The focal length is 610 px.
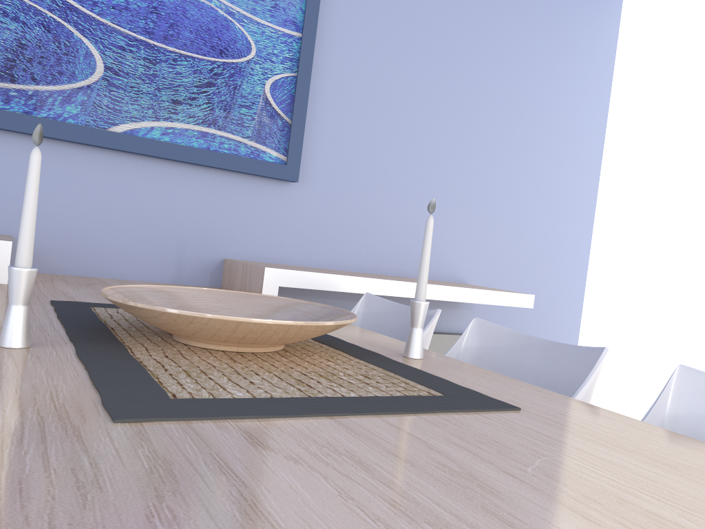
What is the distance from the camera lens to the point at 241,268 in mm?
2316

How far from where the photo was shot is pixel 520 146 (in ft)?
10.6

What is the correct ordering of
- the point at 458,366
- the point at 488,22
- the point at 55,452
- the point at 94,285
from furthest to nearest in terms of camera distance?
1. the point at 488,22
2. the point at 94,285
3. the point at 458,366
4. the point at 55,452

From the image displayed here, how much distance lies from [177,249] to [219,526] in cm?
207

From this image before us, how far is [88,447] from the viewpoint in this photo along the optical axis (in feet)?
1.85

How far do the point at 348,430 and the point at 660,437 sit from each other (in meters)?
0.48

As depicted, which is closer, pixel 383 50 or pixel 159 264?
pixel 159 264

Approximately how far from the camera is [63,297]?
1.60 m

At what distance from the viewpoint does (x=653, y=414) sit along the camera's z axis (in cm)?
114

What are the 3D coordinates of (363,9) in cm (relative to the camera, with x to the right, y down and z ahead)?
(5, -114, 273)

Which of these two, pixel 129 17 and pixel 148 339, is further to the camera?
pixel 129 17

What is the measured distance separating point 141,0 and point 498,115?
1.80 metres

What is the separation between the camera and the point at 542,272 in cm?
340

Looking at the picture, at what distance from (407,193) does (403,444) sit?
7.56 feet

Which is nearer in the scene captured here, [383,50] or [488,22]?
[383,50]

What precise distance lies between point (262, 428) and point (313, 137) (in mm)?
2109

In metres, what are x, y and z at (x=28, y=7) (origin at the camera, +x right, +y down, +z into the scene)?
(-1.08, -0.86, 2.04)

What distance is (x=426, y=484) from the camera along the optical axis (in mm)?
576

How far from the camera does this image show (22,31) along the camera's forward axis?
204cm

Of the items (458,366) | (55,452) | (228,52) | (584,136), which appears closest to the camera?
(55,452)

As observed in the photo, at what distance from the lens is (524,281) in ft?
11.0

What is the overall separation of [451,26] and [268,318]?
216 centimetres

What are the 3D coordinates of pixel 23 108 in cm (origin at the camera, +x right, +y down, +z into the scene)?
(-111, -52, 205)
